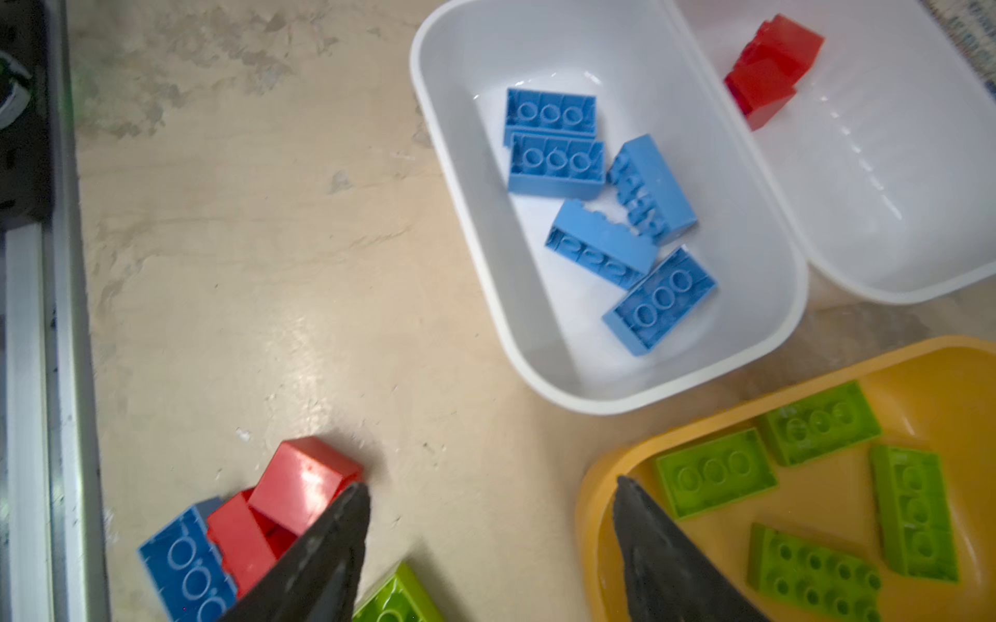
To reach the red lego at pixel x=309, y=471, which way would the blue lego at pixel x=662, y=299 need to slide across the image, right or left?
A) right
B) left
B) left
In terms of the image's left and right, which way does the red lego at pixel x=309, y=471 go to reach the green lego at pixel x=797, y=571?
A) left
B) right
B) right
Along the gripper's pointing axis, does a displacement of 27 centimeters leave the fingertips short of the plane level with the blue lego at pixel x=662, y=299?
A) Yes
B) No
B) No
